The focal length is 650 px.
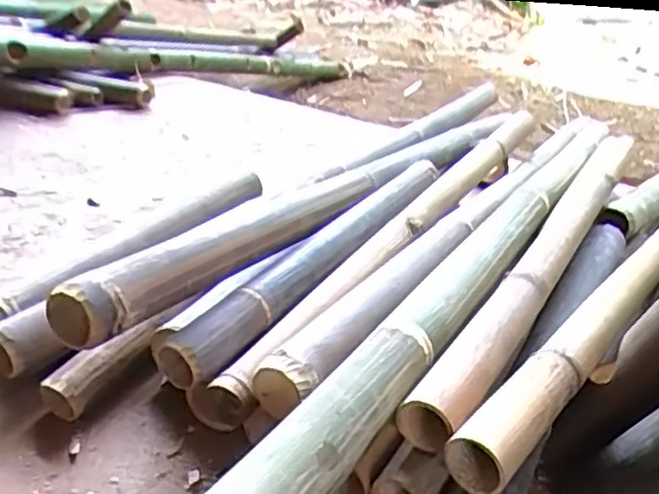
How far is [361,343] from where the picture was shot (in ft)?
2.19

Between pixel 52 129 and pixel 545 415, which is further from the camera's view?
pixel 52 129

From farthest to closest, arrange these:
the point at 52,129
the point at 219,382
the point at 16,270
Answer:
1. the point at 52,129
2. the point at 16,270
3. the point at 219,382

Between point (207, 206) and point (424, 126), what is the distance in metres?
0.65

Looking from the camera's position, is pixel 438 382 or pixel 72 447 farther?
pixel 72 447

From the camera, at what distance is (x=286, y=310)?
2.564 ft

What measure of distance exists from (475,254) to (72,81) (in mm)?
1175

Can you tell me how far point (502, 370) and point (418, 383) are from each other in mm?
93

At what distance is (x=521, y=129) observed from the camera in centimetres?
135.7

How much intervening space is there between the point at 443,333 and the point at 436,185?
43.7cm

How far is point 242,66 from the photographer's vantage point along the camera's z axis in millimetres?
2150

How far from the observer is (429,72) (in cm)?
272.3

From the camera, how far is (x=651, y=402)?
0.62 m

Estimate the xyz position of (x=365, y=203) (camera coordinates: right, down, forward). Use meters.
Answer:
(0.056, -0.067, 1.004)

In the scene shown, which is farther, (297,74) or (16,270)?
(297,74)

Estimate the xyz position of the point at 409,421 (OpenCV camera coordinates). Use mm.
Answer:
(75, 161, 607)

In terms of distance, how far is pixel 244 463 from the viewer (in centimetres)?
50.2

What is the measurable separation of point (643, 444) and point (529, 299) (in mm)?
194

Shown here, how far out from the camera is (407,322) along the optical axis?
710 millimetres

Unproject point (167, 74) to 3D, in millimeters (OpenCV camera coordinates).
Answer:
(-464, -492, 1871)

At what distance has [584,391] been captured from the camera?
0.68m

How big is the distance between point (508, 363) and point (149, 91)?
116.5 cm

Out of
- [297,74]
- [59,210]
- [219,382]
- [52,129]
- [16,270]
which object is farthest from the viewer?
[297,74]
